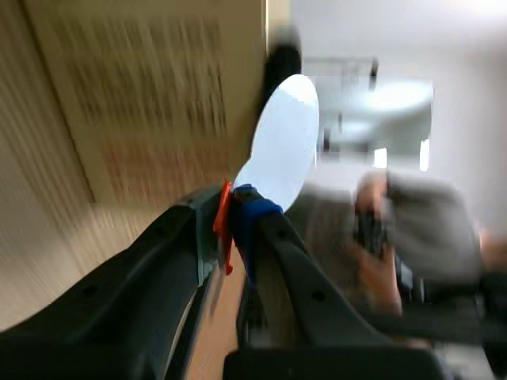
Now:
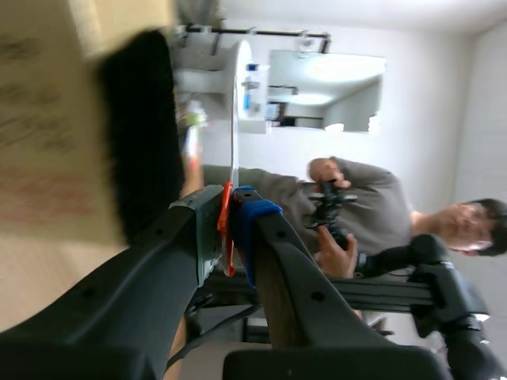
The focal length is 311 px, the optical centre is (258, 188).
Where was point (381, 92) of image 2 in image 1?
[431, 116]
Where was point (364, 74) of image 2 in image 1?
[413, 99]
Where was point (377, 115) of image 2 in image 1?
[428, 139]
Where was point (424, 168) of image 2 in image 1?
[482, 196]
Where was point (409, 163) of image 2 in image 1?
[465, 190]
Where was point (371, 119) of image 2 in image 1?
[422, 143]
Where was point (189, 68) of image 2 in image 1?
hidden
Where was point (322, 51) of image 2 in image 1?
[372, 74]
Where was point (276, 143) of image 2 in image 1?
[321, 168]
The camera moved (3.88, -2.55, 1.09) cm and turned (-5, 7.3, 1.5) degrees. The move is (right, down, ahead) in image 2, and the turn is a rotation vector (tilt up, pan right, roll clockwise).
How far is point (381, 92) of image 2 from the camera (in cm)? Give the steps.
Same point in image 1: (431, 116)
Lens distortion: small
Without the rotation = (431, 116) rotated by (5, -7.3, -1.5) degrees = (384, 88)
Parallax in y = 88 - 92 = -4 px, too small to triangulate
Depth ≈ 226.2 cm
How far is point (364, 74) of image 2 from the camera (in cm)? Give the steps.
Same point in image 1: (413, 99)
Lens distortion: small
Without the rotation = (413, 99) rotated by (5, -7.3, -1.5) degrees = (367, 71)
Parallax in x = 367 - 364 = 3 px, too small to triangulate
Depth ≈ 236.8 cm
